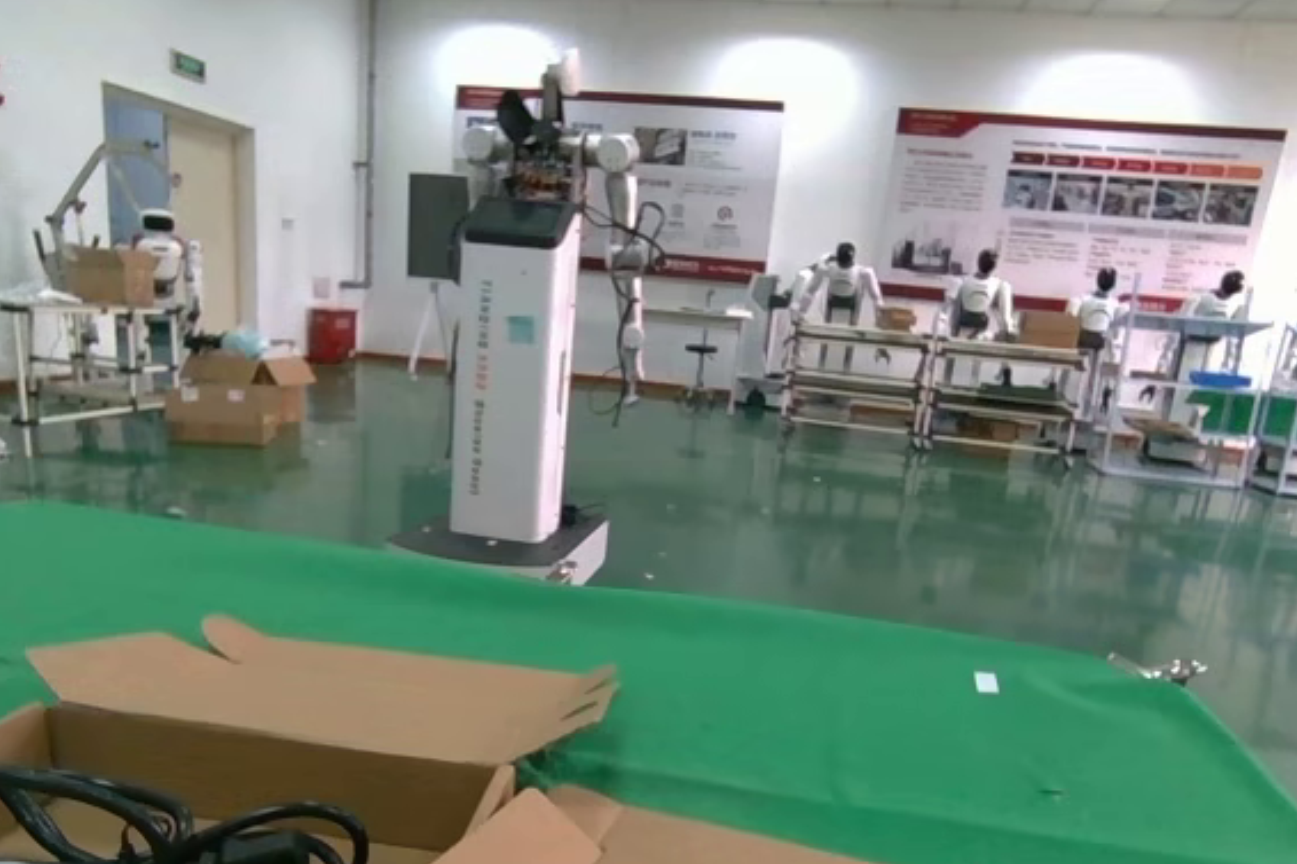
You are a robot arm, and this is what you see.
[request] The smaller box located at column 106, row 278 less wide than 0.4 ft?
[A] Yes [B] No
[reply] B
[request] Judging from the image, how far is the lid located at column 386, row 702 from the smaller box located at column 106, row 278?
[A] 29 ft [B] 86 ft [C] 50 ft [D] 17 ft
[reply] D
[request] Need the closer of the lid located at column 386, row 702 and the smaller box located at column 106, row 278 to the camera.
[A] the smaller box [B] the lid
[reply] B
